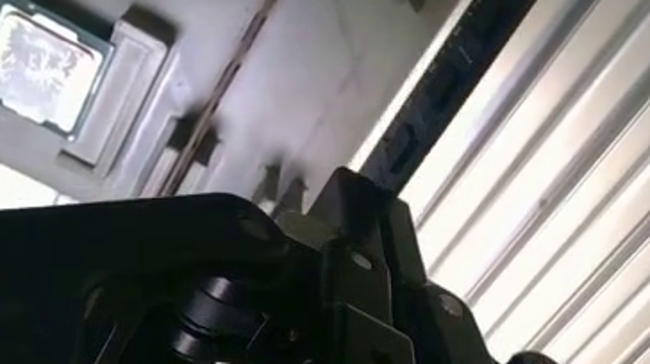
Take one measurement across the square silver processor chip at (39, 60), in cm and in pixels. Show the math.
Physical size ≈ 3.3 cm
Opposite edges: (16, 111), (58, 22)
Apparent size = sqrt((58 - 16)^2 + (111 - 22)^2) = 98 px
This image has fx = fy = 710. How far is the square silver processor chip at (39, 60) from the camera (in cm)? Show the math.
Distance = focal length * physical size / apparent size = 710 * 3.3 / 98 = 23.9 cm
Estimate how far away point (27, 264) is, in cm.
8.6
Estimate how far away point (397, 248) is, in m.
0.136
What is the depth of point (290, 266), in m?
0.115
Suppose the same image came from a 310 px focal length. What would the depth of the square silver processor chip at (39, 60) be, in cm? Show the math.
Distance = focal length * physical size / apparent size = 310 * 3.3 / 98 = 10.4 cm
